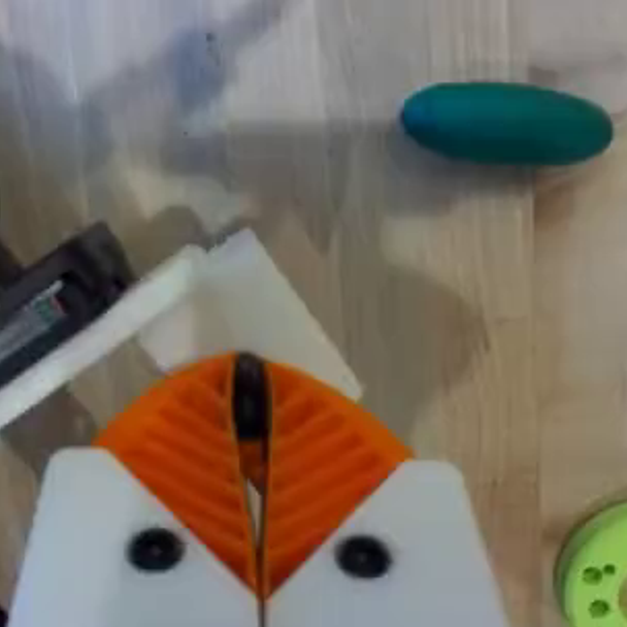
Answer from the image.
Prompt: Along its longest axis, how long is the vegetable?
Response: 89 millimetres

Prompt: Check whether the width of the vegetable is under 20 millimetres.
Response: no

Prompt: Which of these two is further from the camera: the vegetable, the white holder?
Response: the vegetable

